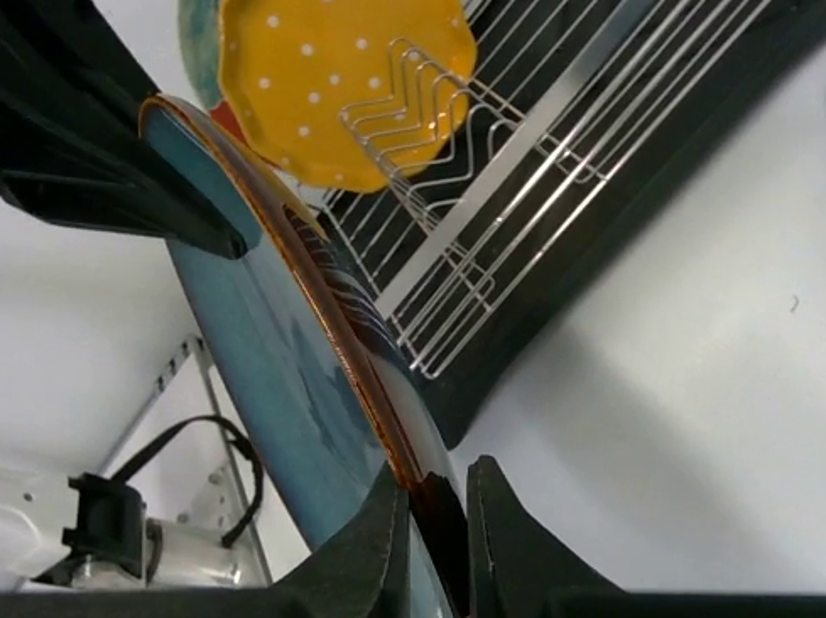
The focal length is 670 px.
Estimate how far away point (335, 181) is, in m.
0.55
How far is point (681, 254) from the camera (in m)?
0.41
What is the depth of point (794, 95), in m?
0.40
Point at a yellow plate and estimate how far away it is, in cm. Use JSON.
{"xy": [308, 27], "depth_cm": 49.9}
